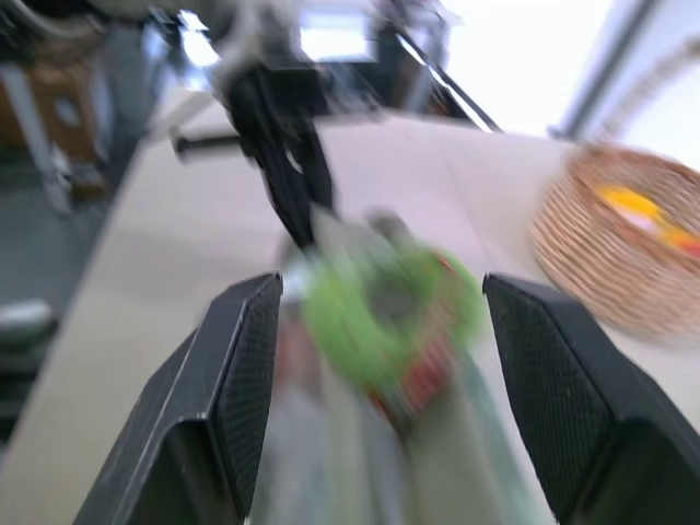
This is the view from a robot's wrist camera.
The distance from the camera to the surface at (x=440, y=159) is 23.8 in.
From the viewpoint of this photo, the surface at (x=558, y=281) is 17.6 in away.
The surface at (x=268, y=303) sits 3.5 in from the camera.
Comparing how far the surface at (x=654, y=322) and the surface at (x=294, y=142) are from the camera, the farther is the surface at (x=654, y=322).
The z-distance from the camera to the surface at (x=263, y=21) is 8.9 in.
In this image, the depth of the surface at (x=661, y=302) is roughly 15.3 in.
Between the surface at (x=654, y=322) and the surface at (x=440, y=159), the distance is 12.8 in.
